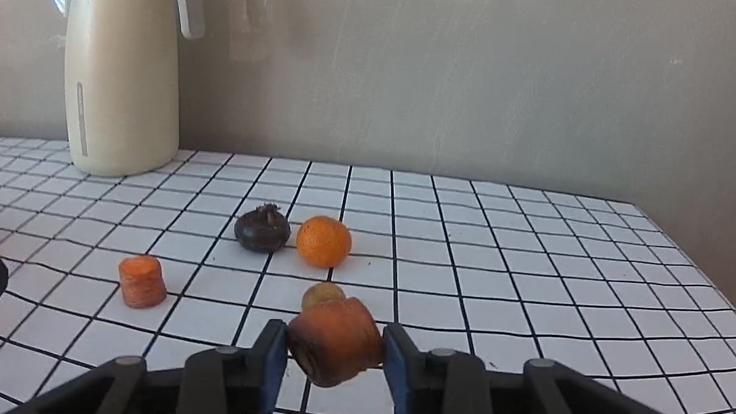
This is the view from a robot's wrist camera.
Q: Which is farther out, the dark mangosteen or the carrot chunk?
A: That would be the dark mangosteen.
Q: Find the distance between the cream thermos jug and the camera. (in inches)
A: It's roughly 16 inches from the lens.
